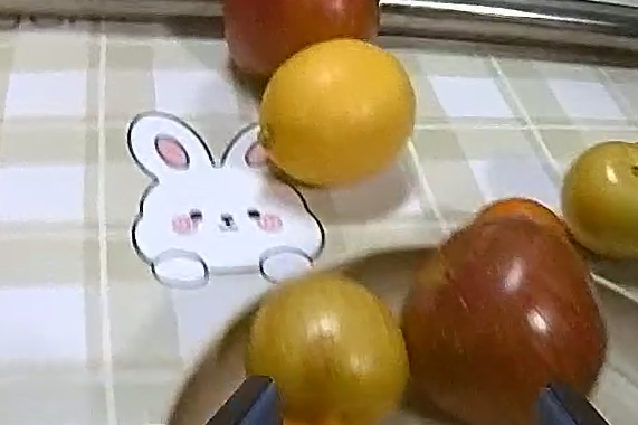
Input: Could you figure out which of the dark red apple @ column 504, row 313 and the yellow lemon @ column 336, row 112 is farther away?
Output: yellow lemon
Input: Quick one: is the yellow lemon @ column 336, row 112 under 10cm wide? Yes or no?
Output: Yes
